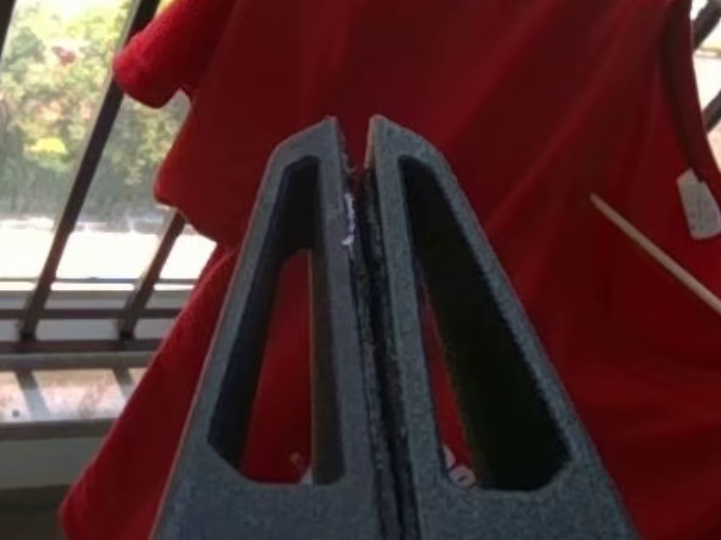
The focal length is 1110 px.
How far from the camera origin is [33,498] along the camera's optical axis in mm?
1491

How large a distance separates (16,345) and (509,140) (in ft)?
3.165

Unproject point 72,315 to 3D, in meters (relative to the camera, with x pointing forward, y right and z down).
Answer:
(1.392, -0.368, 0.057)

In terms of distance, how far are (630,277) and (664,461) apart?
8.9 centimetres

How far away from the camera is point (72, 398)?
1.379m

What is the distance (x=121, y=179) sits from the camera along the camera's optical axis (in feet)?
4.106

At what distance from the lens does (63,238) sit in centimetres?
125.2

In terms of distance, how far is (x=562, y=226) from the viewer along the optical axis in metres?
0.534

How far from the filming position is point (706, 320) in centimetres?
53.8

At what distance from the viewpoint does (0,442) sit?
133.5 centimetres

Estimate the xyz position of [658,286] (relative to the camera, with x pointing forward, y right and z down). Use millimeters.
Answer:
(540, 139, 7)

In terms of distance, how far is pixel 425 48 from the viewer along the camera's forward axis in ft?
1.707

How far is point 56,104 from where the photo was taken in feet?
3.719

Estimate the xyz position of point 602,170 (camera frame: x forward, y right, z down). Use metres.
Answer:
(0.532, 0.112, -0.047)
